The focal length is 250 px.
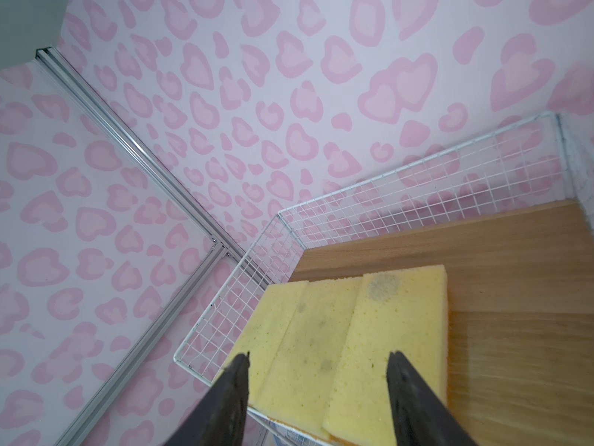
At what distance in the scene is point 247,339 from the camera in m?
0.27

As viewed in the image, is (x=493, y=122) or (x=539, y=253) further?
(x=493, y=122)

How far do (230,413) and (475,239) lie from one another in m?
0.22

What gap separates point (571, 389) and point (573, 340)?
25mm

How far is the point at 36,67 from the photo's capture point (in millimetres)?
577

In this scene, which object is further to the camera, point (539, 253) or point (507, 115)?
point (507, 115)

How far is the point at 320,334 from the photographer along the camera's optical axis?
0.685 feet

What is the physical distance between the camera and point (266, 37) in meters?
0.41

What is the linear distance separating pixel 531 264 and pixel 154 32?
0.63 meters

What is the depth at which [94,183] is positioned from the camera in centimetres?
60.9

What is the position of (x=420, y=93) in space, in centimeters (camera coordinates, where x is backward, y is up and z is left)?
(-35.7, 17.9, -18.4)

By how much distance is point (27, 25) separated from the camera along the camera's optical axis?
1.642 feet

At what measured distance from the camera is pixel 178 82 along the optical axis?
524 millimetres

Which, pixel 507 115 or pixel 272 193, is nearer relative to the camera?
pixel 507 115

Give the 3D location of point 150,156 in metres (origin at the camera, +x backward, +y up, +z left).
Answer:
(-0.674, 0.159, 0.373)

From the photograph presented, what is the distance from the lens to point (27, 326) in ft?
1.63

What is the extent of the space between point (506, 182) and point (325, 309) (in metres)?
0.37
